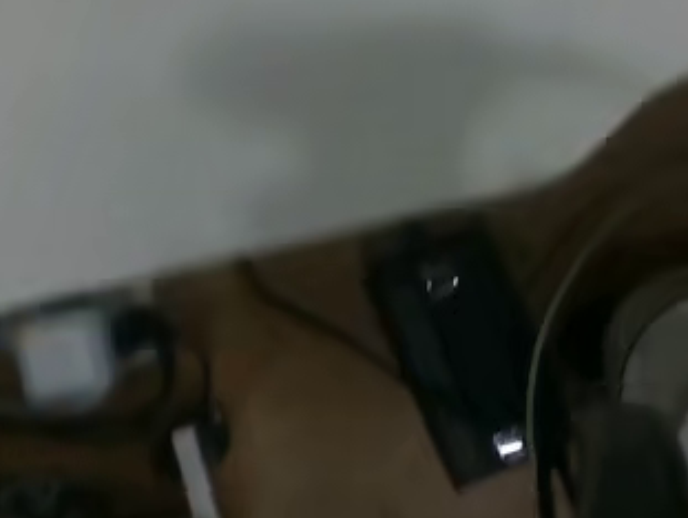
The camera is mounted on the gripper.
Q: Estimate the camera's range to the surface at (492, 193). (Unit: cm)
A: 46.1 cm
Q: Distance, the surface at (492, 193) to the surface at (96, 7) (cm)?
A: 14.7 cm
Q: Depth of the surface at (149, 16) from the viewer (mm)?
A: 453 mm
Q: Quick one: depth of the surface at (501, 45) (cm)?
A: 45.0 cm
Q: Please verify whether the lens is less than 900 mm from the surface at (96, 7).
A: yes
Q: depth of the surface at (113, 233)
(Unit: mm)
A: 469 mm
